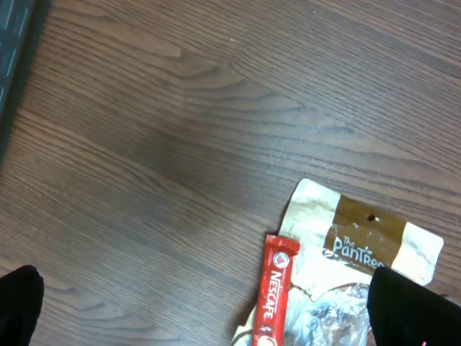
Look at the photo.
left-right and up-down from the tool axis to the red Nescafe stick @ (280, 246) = Right: 7.8 cm, down: 12.9 cm.
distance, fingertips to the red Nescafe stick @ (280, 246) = 23.1 cm.
